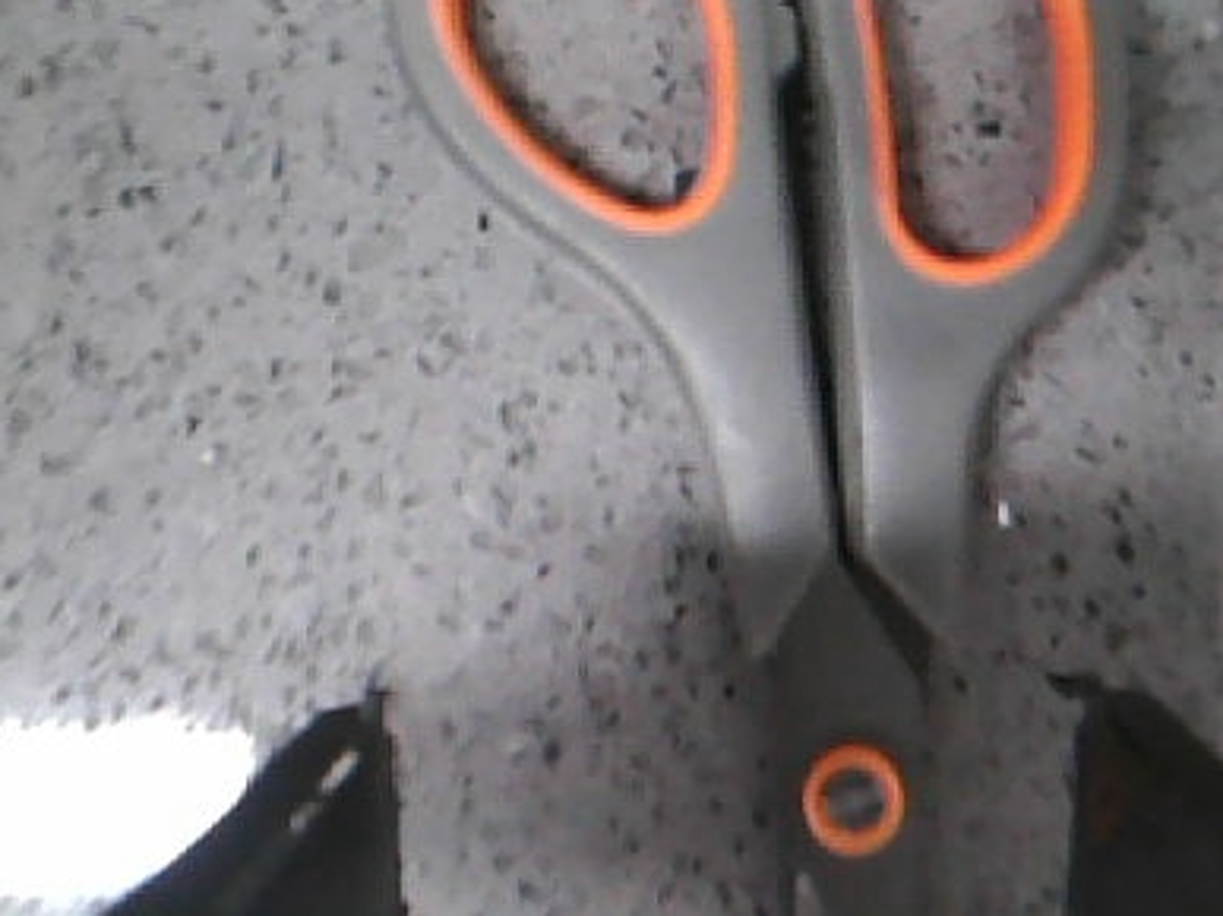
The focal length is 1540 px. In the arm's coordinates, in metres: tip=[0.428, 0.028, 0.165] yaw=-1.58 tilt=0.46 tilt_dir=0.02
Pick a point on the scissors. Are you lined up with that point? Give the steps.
Scissors: pixel (842, 358)
Spot straight below the gripper: (750, 725)
Offset right in the image ≈ 0.012 m
Offset up in the image ≈ 0.040 m
Image right, in the arm's axes = (cos(yaw), sin(yaw)) = (cos(-1.58), sin(-1.58)) = (-0.009, -1.000)
Image up, in the arm's axes = (-sin(yaw), cos(yaw)) = (1.000, -0.009)
Move = offset right * image right + offset up * image up = 0.012 * (-0.009, -1.000) + 0.040 * (1.000, -0.009) = (0.040, -0.012) m
Target = tip + move = (0.428, 0.028) + (0.040, -0.012) = (0.468, 0.016) m
Length of the move = sqrt(0.040^2 + (-0.012)^2) = 0.042 m
Lined up (within 0.02 m)? 0.042 >= 0.02, so no
